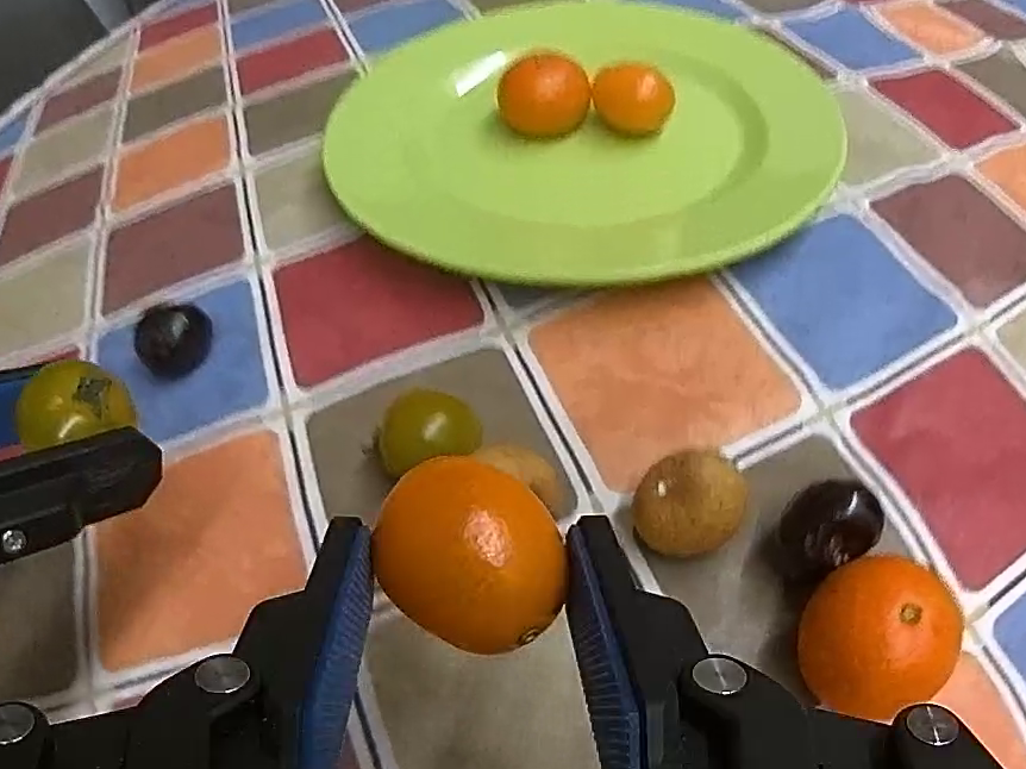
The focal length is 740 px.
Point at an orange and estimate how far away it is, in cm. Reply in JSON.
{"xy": [467, 548], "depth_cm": 10.5}
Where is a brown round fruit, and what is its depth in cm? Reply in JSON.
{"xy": [692, 499], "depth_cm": 16.4}
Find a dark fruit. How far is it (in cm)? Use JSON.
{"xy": [175, 332], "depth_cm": 23.4}
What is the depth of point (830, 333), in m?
0.218
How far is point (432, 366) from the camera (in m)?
0.232
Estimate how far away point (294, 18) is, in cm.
46.1
